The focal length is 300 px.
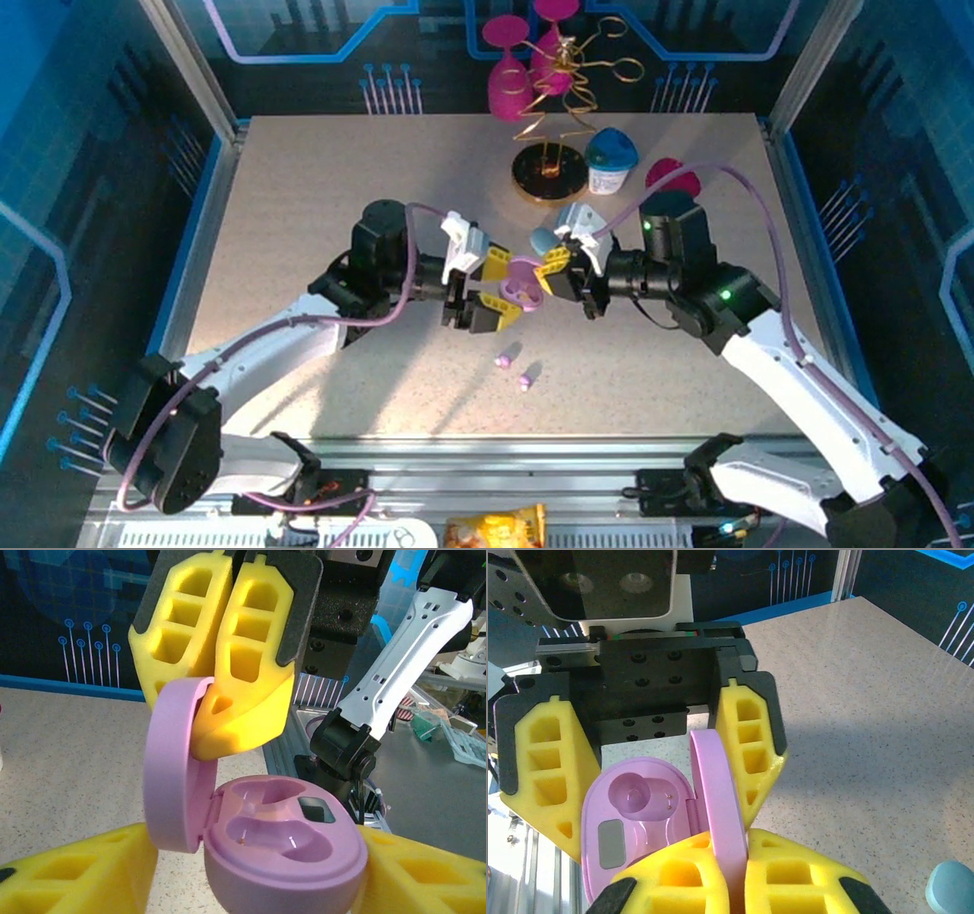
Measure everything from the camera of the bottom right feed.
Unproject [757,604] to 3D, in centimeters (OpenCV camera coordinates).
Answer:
(6.8, -34.4, 78.2)

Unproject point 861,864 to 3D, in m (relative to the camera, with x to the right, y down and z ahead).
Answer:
(0.153, 0.154, 0.350)

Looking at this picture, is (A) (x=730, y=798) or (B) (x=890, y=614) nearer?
(A) (x=730, y=798)

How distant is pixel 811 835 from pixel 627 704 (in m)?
0.31

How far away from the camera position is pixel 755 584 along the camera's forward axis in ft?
2.42

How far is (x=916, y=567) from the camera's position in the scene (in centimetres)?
61.4

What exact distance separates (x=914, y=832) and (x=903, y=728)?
0.18m

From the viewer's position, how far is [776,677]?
0.58 metres

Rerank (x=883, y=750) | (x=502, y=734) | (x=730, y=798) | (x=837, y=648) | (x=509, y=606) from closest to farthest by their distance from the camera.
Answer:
(x=730, y=798) < (x=502, y=734) < (x=509, y=606) < (x=883, y=750) < (x=837, y=648)

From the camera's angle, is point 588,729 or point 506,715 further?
point 588,729

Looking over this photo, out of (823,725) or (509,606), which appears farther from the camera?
(823,725)

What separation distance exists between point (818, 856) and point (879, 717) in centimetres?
48.8

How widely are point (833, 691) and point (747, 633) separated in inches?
10.39

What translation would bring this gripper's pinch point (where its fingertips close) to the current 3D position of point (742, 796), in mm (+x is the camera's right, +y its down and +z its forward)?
(3, -10, 26)

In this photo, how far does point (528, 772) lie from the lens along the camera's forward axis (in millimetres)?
106

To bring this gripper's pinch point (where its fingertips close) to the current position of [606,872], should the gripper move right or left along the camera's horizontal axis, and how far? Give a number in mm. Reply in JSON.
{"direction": "left", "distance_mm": 43}

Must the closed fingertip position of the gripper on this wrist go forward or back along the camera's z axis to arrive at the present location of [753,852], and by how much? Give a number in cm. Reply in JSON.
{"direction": "back", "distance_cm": 1.9}

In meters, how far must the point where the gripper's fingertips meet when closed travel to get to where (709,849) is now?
0.02

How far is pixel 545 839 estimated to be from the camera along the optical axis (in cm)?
39.7

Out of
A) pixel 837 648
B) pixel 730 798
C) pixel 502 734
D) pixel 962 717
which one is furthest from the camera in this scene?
pixel 837 648

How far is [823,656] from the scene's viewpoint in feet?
2.03

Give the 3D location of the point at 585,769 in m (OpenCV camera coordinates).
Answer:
(-0.059, 0.014, 0.119)

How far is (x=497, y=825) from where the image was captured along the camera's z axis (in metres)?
0.41

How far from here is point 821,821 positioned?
0.39m

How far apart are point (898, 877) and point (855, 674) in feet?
1.22

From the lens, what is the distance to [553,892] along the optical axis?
35.3cm

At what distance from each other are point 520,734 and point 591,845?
5.0cm
